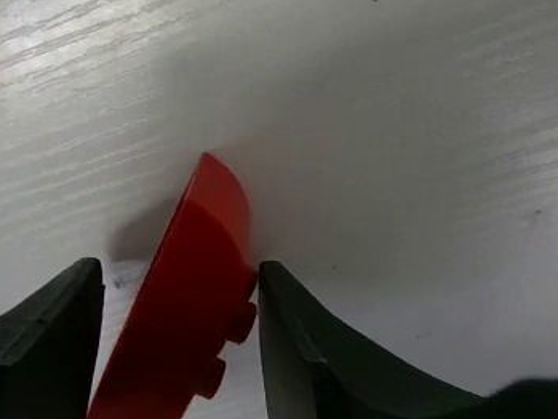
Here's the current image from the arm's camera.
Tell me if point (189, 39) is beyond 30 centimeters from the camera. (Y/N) N
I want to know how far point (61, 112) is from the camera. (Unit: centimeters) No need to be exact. Close to 14 centimeters.
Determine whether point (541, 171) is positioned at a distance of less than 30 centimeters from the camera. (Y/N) Y
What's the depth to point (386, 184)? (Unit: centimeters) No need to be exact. Depth: 15 centimeters.
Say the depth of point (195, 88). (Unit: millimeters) About 137 millimeters.
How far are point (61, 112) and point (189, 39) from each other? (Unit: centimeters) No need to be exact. Approximately 3 centimeters.
